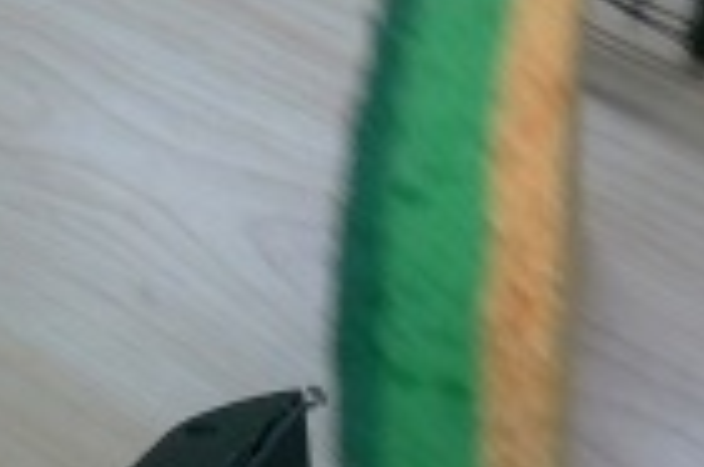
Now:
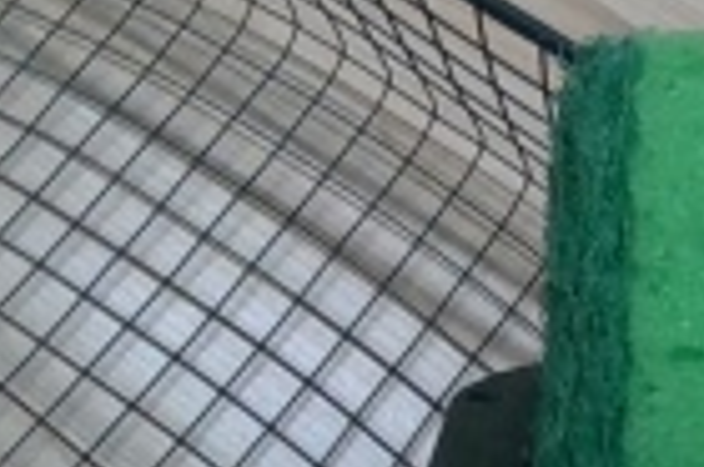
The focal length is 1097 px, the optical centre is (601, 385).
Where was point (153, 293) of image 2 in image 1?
out of view
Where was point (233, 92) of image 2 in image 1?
out of view
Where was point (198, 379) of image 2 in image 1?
out of view
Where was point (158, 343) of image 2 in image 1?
out of view
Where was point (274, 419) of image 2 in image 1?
out of view
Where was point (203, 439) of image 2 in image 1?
out of view
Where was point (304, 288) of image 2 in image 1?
out of view
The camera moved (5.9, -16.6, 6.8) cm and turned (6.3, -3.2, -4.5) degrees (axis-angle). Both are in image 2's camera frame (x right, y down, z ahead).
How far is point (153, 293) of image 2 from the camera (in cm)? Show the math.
Same point in image 1: out of view, so can't triangulate
Depth: about 23.3 cm
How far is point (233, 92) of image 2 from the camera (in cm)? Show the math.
Same point in image 1: out of view, so can't triangulate
Depth: about 24.9 cm
